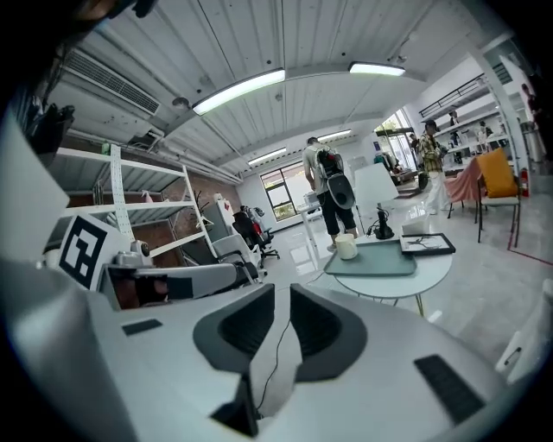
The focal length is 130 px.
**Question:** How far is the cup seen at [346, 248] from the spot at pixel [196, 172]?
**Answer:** 3.6 m

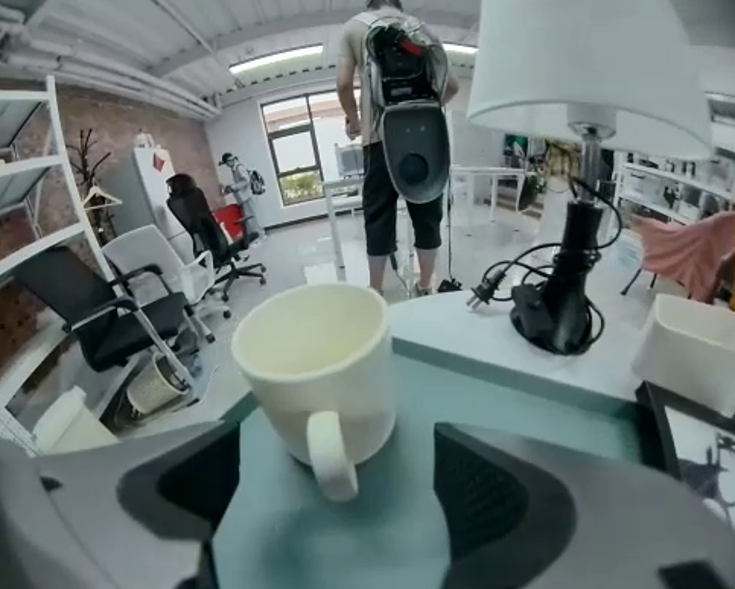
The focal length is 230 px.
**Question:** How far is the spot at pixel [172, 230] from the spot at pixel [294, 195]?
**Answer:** 3.2 m

